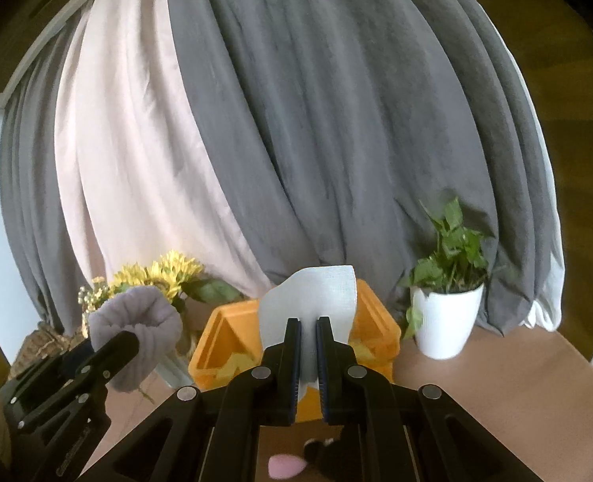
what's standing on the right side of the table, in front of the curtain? a leafy green plant in a white pot
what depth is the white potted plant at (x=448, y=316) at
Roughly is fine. Roughly 32 centimetres.
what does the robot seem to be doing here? handling a thin white sheet by the bin
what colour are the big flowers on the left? the big flowers are yellow.
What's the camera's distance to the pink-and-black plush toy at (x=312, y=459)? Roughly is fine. Roughly 22 centimetres.
